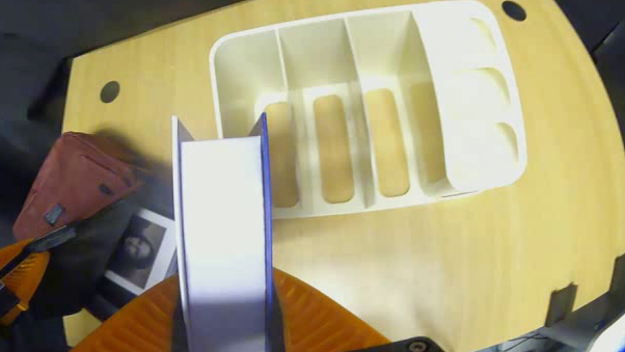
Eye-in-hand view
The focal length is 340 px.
[request] Depth to point <445, 70>, please. Tell me briefly.
[reply] 13.2 in, roughly.
[request] Who is nearer to the camera, point <407, 282> or point <274, 332>? Tell me briefly.
[reply] point <274, 332>
[request] Check if the bookshelf at pixel <379, 108> is closer to camera than point <223, 313>.
[reply] no
[request] what depth is point <110, 186> at
Tell me briefly.
[reply] About 17.4 in.
[request] How far off is point <391, 313> from the bookshelf at pixel <379, 108>? Tell me briefly.
[reply] That's roughly 13.4 in.
